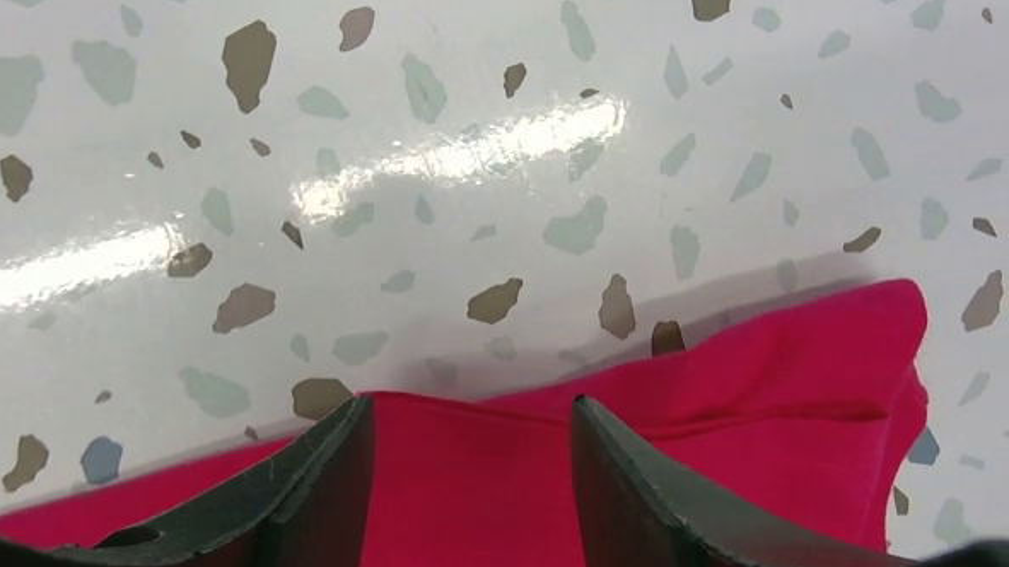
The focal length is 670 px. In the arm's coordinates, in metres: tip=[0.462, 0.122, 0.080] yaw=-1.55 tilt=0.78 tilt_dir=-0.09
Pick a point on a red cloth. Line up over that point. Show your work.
Red cloth: pixel (798, 409)
Going straight down, the gripper lands at: (450, 370)
Error right in the picture ≈ 0.100 m
Error up in the picture ≈ -0.008 m
Picture right, in the arm's axes = (cos(yaw), sin(yaw)) = (cos(-1.55), sin(-1.55)) = (0.021, -1.000)
Picture up, in the arm's axes = (-sin(yaw), cos(yaw)) = (1.000, 0.021)
Move = error right × picture right + error up × picture up = 0.100 × (0.021, -1.000) + (-0.008) × (1.000, 0.021) = (-0.006, -0.100) m
Goal = tip + move = (0.462, 0.122) + (-0.006, -0.100) = (0.456, 0.022) m
Distance to move = √((-0.006)² + (-0.100)²) = 0.100 m
Already lined up (within 0.02 m)? 0.100 ≥ 0.02, so no
